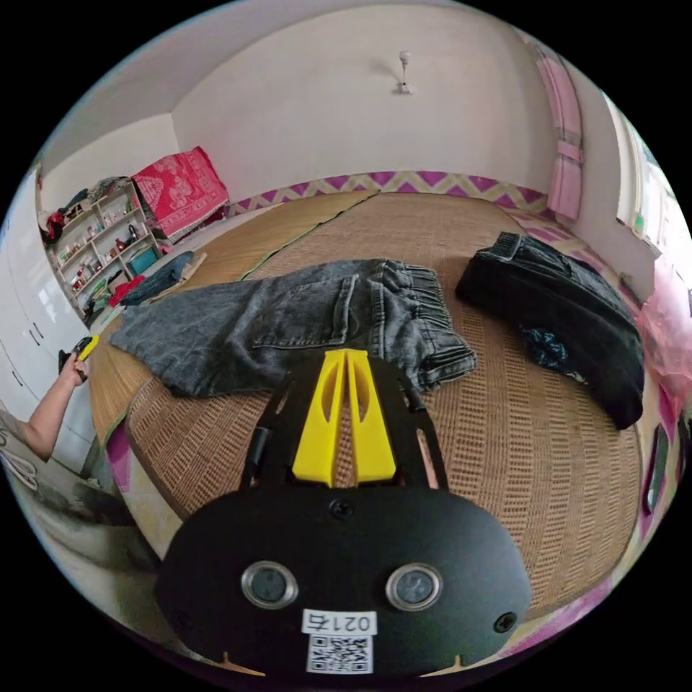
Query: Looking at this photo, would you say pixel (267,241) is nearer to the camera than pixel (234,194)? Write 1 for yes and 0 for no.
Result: 1
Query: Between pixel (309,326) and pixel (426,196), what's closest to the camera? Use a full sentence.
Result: In the depth comparison of pixel (309,326) and pixel (426,196), the closer one is pixel (309,326).
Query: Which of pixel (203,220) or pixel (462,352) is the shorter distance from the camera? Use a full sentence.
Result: Measured from the camera, the closer of pixel (203,220) and pixel (462,352) is pixel (462,352).
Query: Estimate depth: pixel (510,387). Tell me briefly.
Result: The picture puts pixel (510,387) at a depth of 32.8cm.
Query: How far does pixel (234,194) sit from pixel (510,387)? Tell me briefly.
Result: distance from pixel (510,387) to pixel (234,194) is roughly 420.3cm
